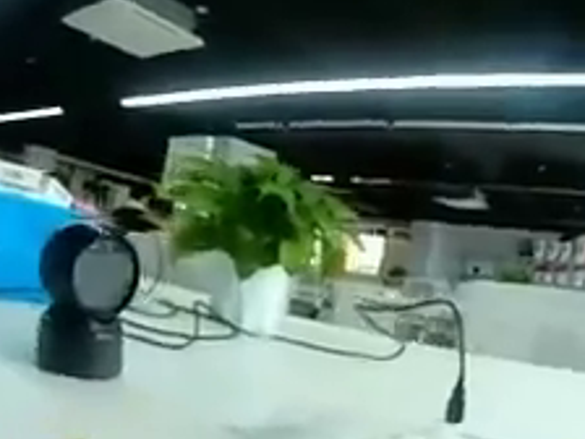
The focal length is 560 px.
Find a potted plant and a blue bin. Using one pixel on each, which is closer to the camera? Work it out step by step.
Potted plant: pixel (254, 212), depth ≈ 92.4 cm
Blue bin: pixel (1, 231), depth ≈ 65.0 cm
Comparison: 65.0 < 92.4
Closer: blue bin
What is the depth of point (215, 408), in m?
0.43
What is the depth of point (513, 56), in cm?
392.2
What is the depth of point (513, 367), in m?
0.93
